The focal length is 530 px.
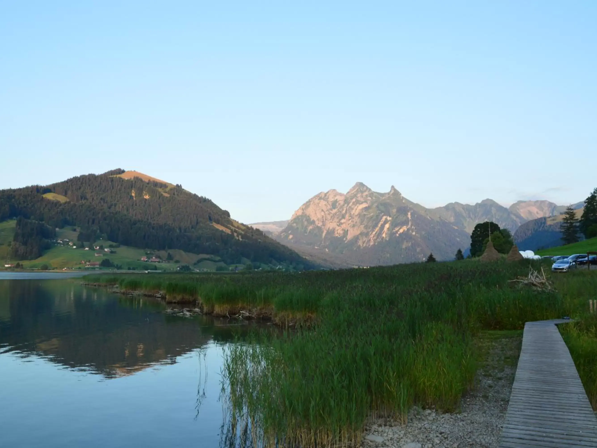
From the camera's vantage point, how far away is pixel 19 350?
29549 mm

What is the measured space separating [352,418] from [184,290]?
47.4 meters

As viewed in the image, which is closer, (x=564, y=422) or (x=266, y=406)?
(x=564, y=422)

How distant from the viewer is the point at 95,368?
24.8m

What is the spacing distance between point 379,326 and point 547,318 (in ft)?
34.3

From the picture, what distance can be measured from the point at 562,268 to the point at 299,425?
48.1 meters

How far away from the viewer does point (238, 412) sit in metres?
15.7

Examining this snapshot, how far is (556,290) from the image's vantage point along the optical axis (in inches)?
1114

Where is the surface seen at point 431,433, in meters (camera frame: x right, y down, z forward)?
(3.07, 4.83, 12.28)

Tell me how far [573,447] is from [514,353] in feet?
32.8

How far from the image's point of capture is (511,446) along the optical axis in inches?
385

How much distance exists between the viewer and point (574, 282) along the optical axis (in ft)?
105

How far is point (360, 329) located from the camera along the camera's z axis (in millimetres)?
18649

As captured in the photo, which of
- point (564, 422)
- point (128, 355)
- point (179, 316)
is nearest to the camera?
point (564, 422)

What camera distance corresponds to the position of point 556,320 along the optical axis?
2394 centimetres

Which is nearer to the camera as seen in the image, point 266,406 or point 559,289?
point 266,406

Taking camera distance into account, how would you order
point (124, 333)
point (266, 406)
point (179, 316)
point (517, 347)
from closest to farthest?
point (266, 406) → point (517, 347) → point (124, 333) → point (179, 316)

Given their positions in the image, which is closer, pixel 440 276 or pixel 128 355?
pixel 128 355

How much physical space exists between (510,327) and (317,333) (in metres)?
10.7

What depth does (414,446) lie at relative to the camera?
38.5ft

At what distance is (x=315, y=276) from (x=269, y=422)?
41.4 metres

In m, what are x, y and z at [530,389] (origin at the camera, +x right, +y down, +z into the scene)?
(5.48, 3.92, 12.59)

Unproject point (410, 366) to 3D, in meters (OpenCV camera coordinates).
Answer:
(3.00, 3.83, 14.29)
